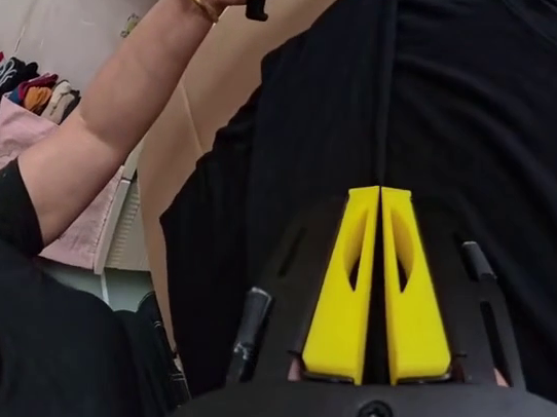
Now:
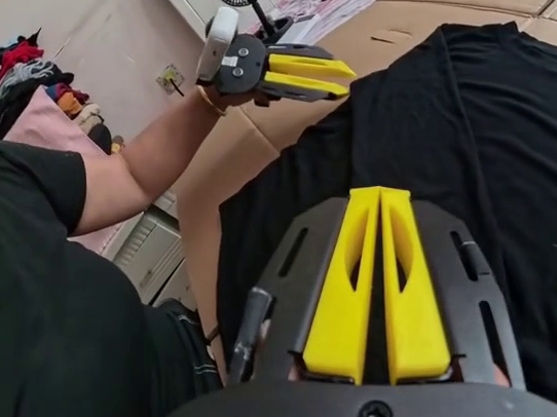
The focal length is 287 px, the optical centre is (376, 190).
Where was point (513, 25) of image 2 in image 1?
out of view
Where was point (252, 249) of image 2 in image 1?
[187, 279]
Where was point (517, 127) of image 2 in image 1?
[474, 177]
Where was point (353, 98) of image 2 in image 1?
[263, 85]
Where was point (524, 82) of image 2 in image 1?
[509, 72]
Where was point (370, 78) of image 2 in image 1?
[286, 50]
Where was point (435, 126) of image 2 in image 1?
[353, 151]
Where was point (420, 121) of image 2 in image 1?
[337, 137]
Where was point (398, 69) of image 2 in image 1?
[325, 29]
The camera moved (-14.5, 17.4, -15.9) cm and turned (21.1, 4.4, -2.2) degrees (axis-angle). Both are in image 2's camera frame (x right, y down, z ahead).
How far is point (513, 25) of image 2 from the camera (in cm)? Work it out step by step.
Match in image 1: out of view, so can't triangulate
Depth by eye ≈ 52.4 cm
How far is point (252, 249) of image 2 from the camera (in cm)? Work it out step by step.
Match in image 1: (187, 279)
Lens distortion: too large to triangulate
Depth by eye ≈ 47.0 cm
